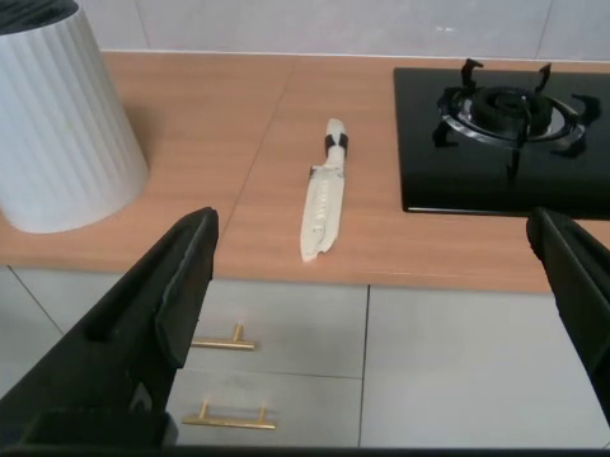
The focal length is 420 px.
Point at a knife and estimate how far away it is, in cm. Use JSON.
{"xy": [324, 197], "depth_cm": 45.8}
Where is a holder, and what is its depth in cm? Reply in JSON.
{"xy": [36, 121], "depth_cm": 36.2}
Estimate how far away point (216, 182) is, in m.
0.504
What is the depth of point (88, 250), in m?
0.413
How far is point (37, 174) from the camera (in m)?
0.384
